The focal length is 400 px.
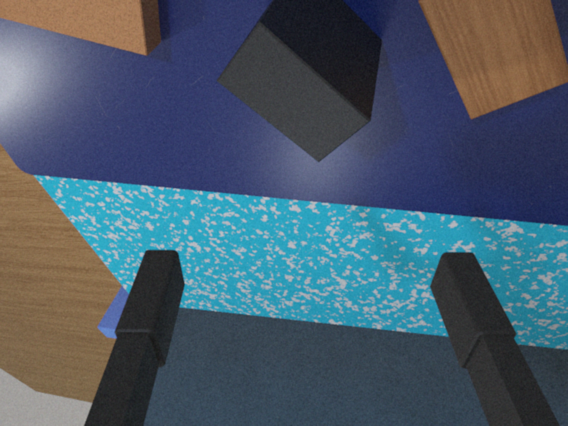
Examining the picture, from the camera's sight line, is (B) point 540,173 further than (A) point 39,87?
No

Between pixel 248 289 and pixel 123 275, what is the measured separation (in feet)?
0.619

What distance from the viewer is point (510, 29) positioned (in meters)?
0.197

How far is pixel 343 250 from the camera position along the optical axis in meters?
0.414

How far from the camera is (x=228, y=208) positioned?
40.8 centimetres

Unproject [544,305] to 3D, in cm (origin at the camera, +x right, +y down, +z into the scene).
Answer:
(26.4, 9.4, 40.5)

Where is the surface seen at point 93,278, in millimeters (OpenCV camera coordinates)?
(-1184, 404, 2480)

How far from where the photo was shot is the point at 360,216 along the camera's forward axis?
1.224 ft

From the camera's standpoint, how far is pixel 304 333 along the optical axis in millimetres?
667

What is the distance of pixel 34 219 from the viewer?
214.2 cm

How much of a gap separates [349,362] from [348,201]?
0.355 metres

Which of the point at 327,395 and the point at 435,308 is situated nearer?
the point at 435,308

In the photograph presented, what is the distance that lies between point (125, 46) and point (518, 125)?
0.901ft

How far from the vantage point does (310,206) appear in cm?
37.8

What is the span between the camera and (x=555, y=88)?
25.1 centimetres

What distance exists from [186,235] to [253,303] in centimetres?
14.2

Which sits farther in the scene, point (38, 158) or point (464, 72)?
point (38, 158)
